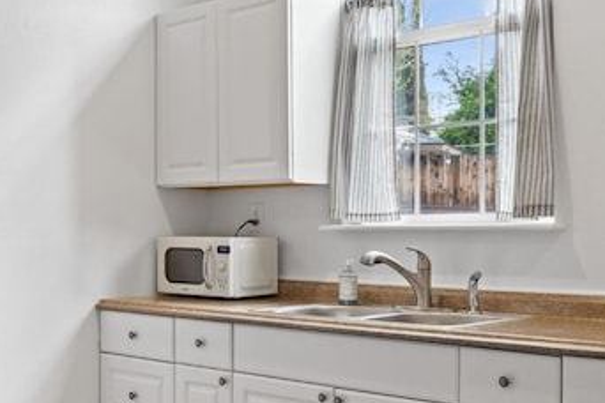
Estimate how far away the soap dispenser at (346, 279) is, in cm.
359.8
